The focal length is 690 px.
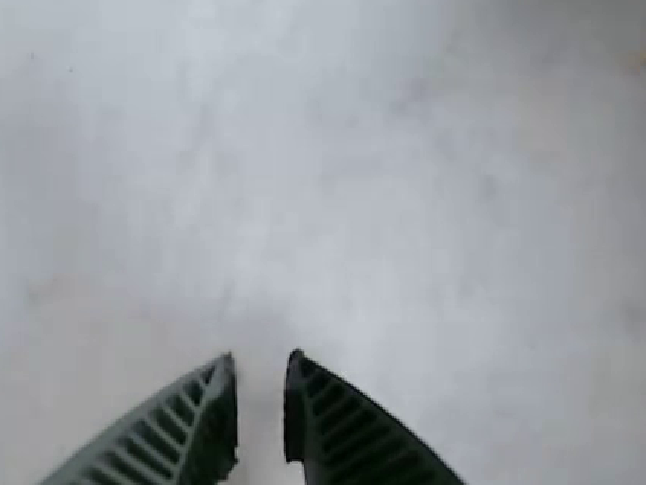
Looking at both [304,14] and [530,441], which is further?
[304,14]

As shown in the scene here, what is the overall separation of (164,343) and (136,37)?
0.082 m

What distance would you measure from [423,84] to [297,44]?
3.3 cm

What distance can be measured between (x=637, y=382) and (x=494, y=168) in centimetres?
5.2

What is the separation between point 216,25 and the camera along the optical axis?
0.178 m

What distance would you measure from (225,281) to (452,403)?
5.7 centimetres

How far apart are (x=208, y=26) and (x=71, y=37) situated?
0.040 m

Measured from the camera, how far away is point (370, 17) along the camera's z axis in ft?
0.558

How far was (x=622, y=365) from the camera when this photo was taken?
0.465 feet

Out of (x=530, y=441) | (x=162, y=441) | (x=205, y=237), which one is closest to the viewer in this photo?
(x=162, y=441)

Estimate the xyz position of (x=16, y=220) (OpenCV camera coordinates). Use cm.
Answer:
(-8.0, -0.6, 17.4)

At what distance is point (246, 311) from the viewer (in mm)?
158

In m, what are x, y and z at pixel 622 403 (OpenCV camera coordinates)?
(0.058, 0.032, 0.140)

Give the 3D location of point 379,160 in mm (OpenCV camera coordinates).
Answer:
(13, -19, 161)

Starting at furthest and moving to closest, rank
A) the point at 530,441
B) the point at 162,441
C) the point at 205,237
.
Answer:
1. the point at 205,237
2. the point at 530,441
3. the point at 162,441

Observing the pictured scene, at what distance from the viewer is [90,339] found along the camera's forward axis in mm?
163

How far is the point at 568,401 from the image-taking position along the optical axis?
0.465ft

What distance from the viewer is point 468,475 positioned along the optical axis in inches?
5.58

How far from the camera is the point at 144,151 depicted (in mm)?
172

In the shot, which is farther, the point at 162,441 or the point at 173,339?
the point at 173,339

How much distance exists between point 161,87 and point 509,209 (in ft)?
0.300

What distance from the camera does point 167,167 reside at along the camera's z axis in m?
0.170
